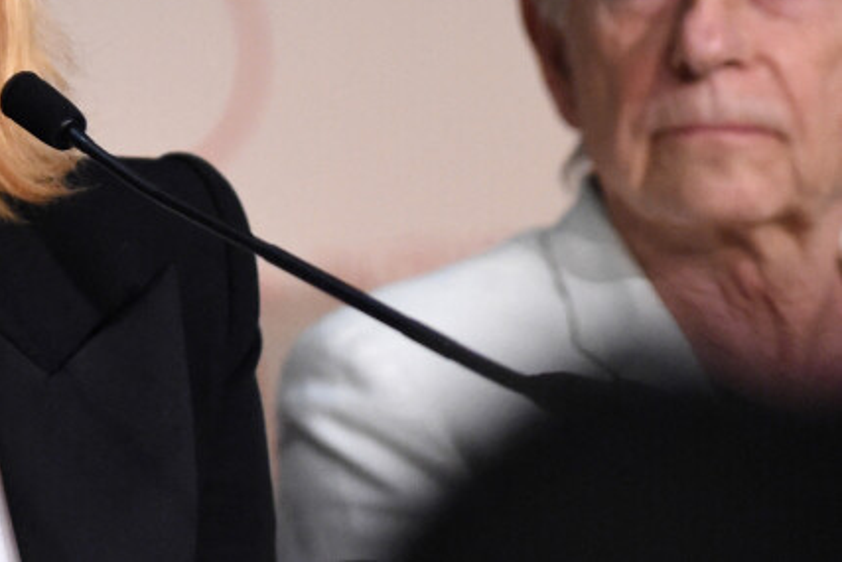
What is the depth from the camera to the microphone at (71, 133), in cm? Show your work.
Opposite edges: (3, 87), (566, 401)
Physical size across the line of sight: about 27.7 cm
Size in the image = sqrt((566 - 3)^2 + (401 - 87)^2) = 645 px
Focal length: about 8970 px
Distance from the camera = focal length * physical size / size in the image = 8970 * 27.7 / 645 = 385.2 cm
